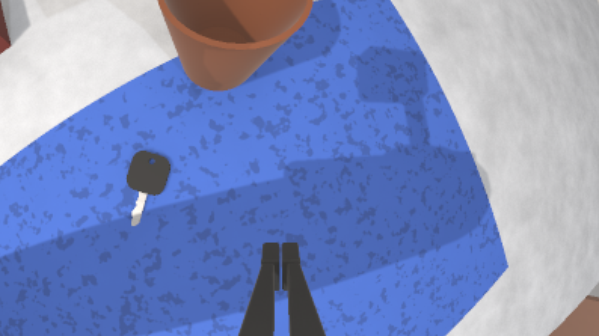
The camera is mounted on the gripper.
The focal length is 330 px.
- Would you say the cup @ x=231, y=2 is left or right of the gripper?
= left
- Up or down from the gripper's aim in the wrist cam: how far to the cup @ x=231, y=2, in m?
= 0.130 up
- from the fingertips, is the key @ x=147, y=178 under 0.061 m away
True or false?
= False.
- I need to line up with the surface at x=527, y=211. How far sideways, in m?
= 0.300 right
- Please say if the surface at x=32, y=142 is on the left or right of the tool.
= left
